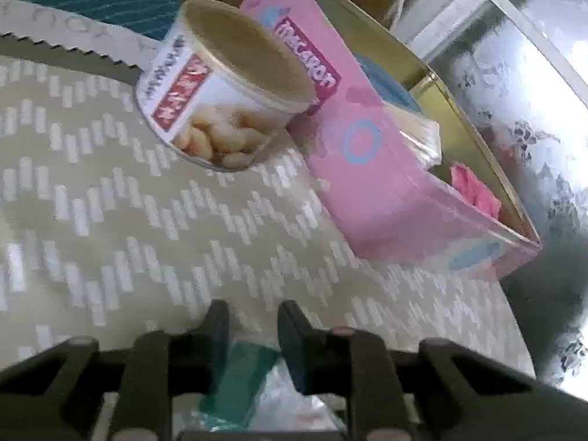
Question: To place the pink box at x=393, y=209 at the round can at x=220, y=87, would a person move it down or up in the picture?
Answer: up

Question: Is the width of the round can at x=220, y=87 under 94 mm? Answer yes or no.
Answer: yes

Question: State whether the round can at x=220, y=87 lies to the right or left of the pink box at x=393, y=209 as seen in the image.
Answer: left

